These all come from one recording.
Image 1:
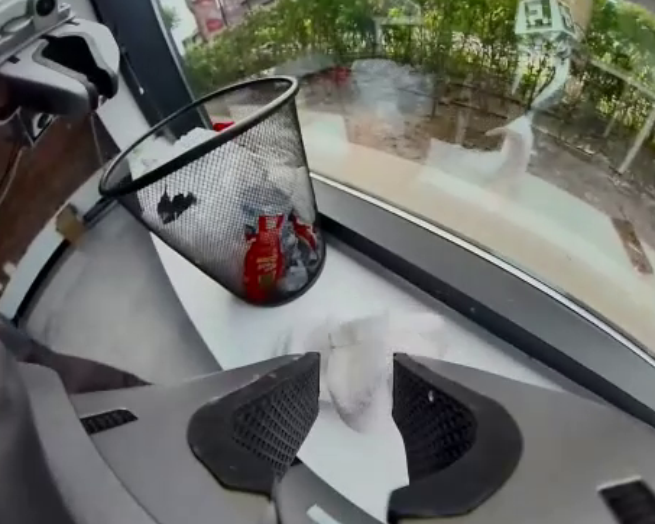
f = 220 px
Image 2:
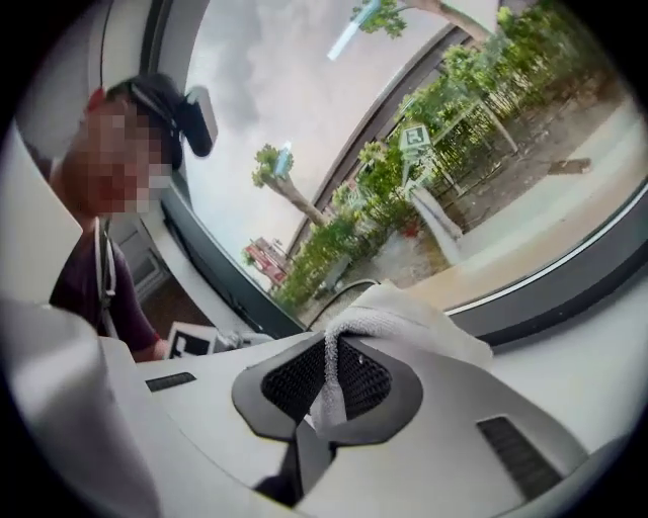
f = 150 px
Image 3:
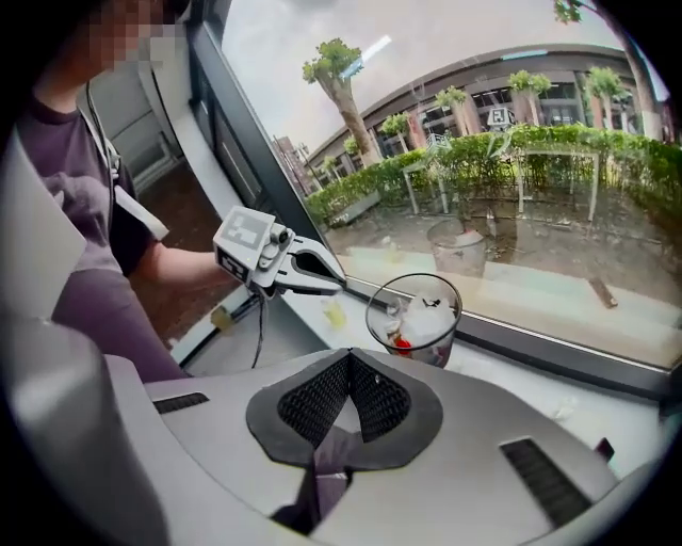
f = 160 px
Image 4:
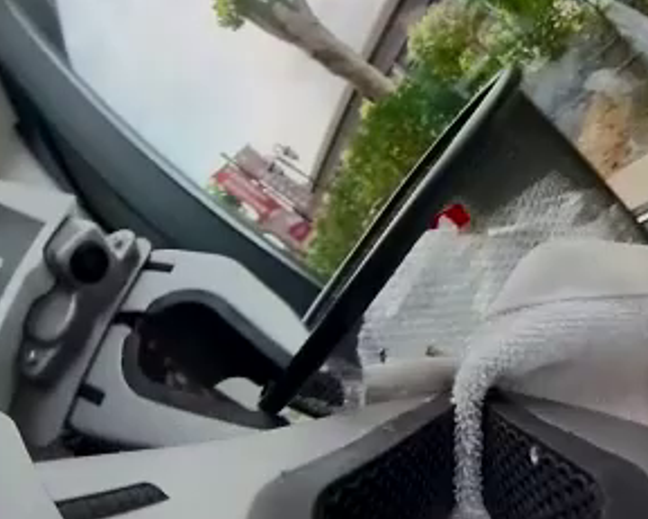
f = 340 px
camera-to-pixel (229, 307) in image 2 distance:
129 centimetres
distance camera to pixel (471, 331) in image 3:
38 centimetres
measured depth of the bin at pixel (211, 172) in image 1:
17 centimetres
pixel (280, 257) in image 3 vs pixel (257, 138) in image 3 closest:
Pixel (280, 257) in image 3
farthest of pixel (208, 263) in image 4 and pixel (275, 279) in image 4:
Pixel (275, 279) in image 4
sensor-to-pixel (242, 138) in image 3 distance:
49 centimetres
